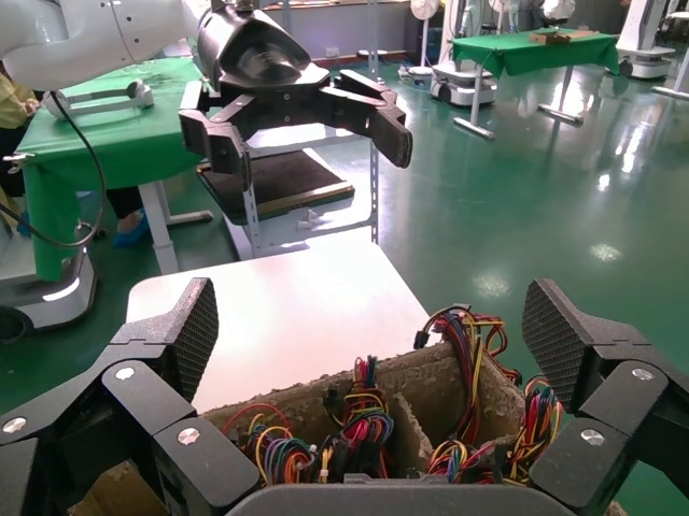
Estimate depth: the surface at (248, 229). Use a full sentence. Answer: From the look of it, the surface at (248, 229) is 1.80 m from the camera.
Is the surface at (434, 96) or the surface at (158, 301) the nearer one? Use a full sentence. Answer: Looking at the surface at (434, 96) and the surface at (158, 301), the camera sits closer to the surface at (158, 301).
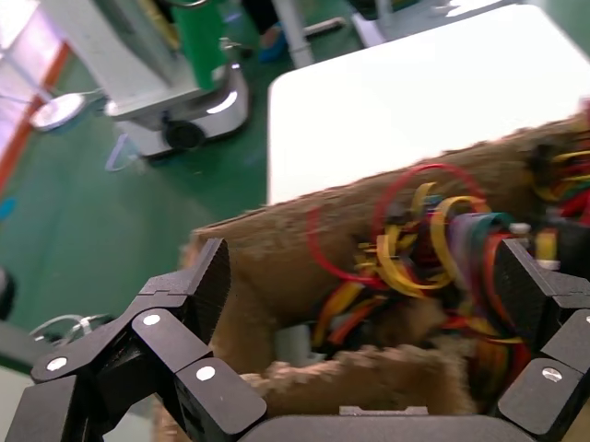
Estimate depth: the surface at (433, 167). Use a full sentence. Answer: From the look of it, the surface at (433, 167) is 0.26 m from the camera.
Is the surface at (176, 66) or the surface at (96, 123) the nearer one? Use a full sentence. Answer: Looking at the surface at (176, 66) and the surface at (96, 123), the camera sits closer to the surface at (176, 66).
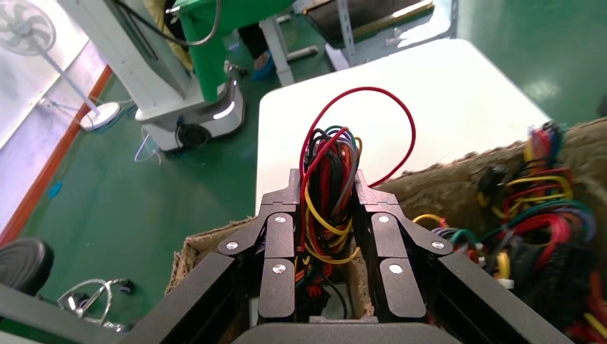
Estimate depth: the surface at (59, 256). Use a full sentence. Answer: From the look of it, the surface at (59, 256) is 1.70 m from the camera.
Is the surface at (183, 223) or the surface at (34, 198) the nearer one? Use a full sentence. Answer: Looking at the surface at (183, 223) and the surface at (34, 198), the camera sits closer to the surface at (183, 223).
